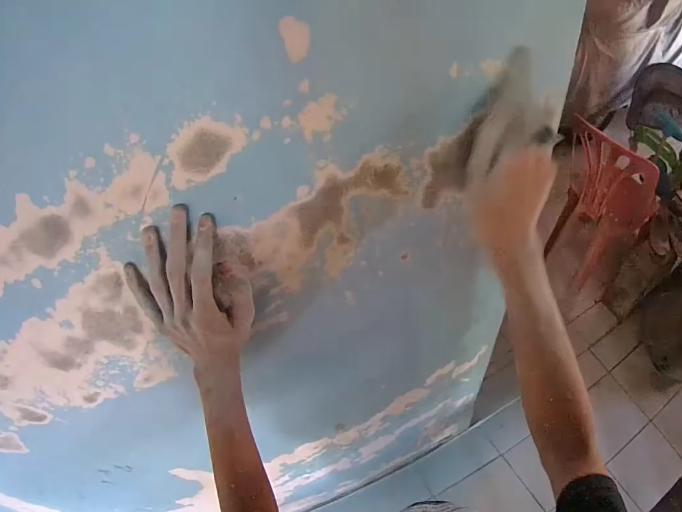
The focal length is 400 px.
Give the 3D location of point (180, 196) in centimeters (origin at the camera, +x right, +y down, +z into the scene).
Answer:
(-11.9, -4.0, 27.3)

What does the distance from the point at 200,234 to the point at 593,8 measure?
2475 mm

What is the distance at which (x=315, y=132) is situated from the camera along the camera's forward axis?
0.931 ft

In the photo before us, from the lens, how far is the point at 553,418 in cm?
31.3

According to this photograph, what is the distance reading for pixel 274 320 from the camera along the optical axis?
0.404m

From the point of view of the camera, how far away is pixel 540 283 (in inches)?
12.32

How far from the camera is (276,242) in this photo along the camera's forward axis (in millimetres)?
343

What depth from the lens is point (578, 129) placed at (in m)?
1.244

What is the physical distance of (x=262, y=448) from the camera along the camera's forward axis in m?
0.639

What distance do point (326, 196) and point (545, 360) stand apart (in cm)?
23.9

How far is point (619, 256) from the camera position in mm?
1416

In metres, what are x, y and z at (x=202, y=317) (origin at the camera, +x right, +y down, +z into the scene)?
(-0.114, 0.050, 0.309)

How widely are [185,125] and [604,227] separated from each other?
1.750 meters

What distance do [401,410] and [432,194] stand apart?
584 millimetres

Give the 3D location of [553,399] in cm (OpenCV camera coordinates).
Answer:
(18.7, 13.7, 31.1)

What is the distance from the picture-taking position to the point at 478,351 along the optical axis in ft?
2.596
